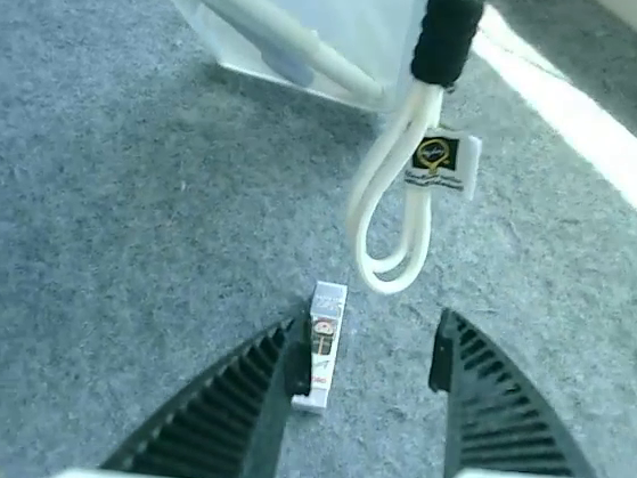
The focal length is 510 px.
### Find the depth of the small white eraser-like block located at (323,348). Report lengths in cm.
approximately 23.7 centimetres

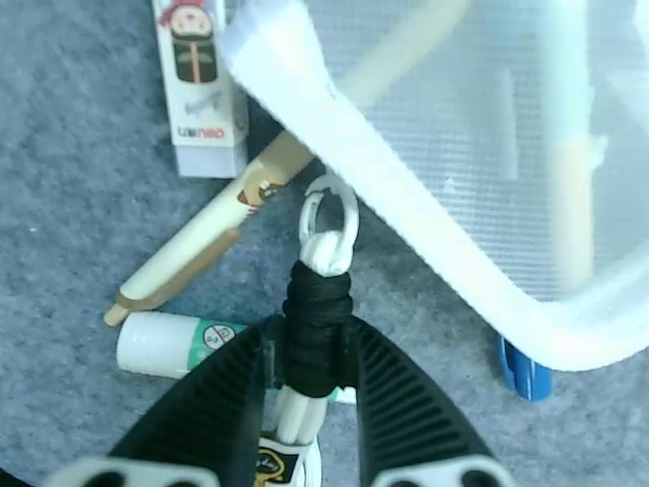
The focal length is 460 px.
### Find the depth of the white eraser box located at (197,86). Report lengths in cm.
approximately 10.8 centimetres

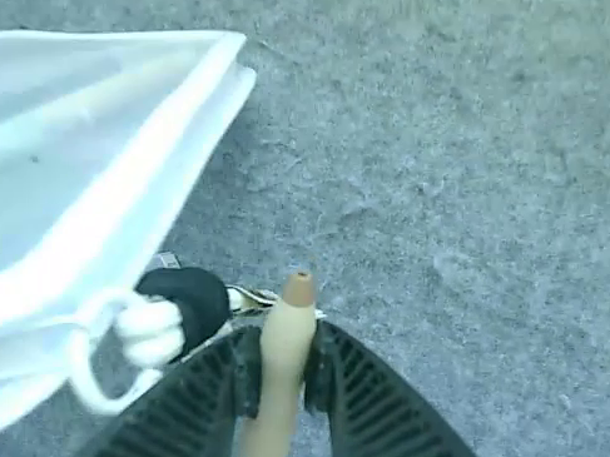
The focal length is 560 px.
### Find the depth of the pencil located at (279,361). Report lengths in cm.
approximately 12.7 centimetres

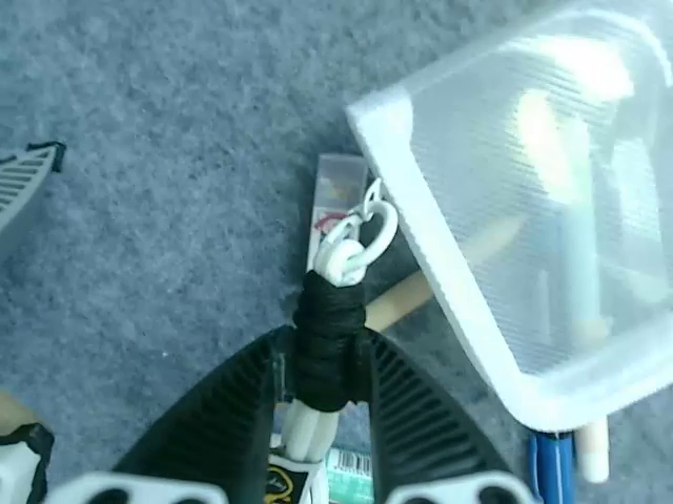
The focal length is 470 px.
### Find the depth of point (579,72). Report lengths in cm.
approximately 16.1 centimetres

